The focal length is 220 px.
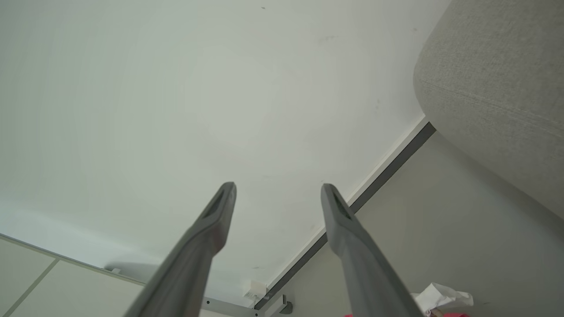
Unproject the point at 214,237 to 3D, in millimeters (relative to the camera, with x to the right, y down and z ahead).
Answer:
(-26, 24, 83)

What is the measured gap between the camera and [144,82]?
0.564 meters

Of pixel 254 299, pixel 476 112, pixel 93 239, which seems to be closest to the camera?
pixel 476 112

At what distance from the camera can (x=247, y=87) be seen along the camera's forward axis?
57.8 cm

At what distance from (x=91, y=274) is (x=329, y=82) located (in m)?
1.041

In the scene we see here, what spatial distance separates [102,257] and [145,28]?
97.2 cm

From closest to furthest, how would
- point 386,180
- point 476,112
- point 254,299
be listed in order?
point 476,112 → point 386,180 → point 254,299

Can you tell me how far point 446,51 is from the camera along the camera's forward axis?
0.892 feet

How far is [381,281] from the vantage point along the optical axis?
0.203ft

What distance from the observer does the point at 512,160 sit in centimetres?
21.6

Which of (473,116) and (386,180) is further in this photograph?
(386,180)

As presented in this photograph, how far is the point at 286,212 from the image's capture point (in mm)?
822

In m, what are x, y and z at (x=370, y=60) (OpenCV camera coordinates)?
(0.227, -0.295, 0.545)

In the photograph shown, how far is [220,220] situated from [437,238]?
0.616 metres

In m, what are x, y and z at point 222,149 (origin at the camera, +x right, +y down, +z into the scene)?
(-0.186, -0.082, 0.675)

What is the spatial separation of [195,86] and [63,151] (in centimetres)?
50.0

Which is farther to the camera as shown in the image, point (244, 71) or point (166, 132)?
point (166, 132)

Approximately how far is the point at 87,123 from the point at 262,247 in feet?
2.430

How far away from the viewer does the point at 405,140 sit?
657 mm

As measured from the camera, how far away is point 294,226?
2.838 feet

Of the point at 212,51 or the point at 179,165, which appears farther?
the point at 179,165

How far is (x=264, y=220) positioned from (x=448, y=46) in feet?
2.375

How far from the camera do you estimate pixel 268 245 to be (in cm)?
92.1
